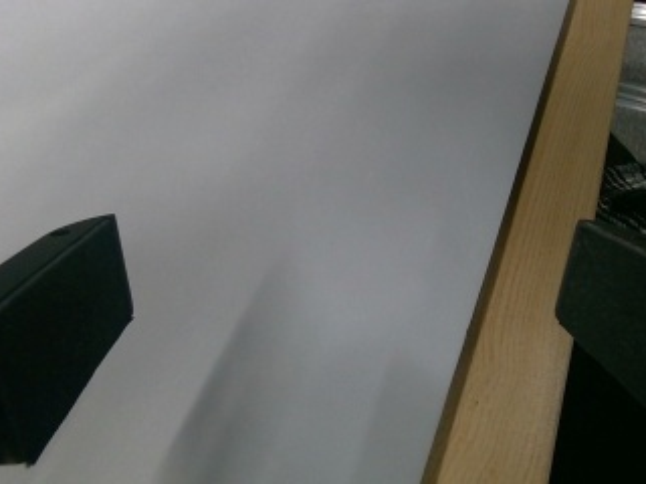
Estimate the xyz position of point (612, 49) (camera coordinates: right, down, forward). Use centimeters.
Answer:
(14.9, -9.9, 22.7)

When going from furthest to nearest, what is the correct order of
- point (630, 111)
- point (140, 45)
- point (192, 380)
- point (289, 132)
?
point (630, 111) > point (140, 45) > point (289, 132) > point (192, 380)

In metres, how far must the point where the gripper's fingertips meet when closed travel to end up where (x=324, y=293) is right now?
0.031

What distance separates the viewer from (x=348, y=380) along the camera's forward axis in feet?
0.406

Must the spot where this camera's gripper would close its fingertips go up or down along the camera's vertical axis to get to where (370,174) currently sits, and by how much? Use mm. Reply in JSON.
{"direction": "up", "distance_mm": 27}

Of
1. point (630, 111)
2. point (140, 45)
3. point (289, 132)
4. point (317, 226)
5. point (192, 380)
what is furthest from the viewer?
point (630, 111)

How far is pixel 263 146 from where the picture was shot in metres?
0.175

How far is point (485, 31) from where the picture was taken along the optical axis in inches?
8.26

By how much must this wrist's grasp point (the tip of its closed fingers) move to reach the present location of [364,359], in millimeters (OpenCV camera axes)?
(5, 32, 15)

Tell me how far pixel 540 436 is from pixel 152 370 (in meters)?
0.113

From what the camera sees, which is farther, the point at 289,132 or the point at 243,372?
the point at 289,132

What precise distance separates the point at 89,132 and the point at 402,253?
5.52 inches

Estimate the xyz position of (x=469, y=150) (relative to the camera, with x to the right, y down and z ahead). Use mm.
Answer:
(56, -35, 170)

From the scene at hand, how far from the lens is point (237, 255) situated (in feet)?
0.484

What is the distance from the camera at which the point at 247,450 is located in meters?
0.114

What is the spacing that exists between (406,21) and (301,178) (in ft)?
0.364

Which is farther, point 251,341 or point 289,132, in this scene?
point 289,132

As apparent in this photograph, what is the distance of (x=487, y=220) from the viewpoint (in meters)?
0.152

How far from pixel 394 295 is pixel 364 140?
68 millimetres

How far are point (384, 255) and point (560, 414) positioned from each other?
7.0 cm

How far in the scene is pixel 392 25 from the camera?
216 millimetres

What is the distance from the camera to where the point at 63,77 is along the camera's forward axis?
204 millimetres

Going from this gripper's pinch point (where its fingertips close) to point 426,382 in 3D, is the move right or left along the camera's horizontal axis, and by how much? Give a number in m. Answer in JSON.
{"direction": "right", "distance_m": 0.022}

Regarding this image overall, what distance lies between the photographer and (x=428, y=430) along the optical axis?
0.116 m

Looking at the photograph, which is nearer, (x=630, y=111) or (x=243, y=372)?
(x=243, y=372)

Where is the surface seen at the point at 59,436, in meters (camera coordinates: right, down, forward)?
(-0.072, 0.053, 0.117)

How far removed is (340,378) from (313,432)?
0.053 feet
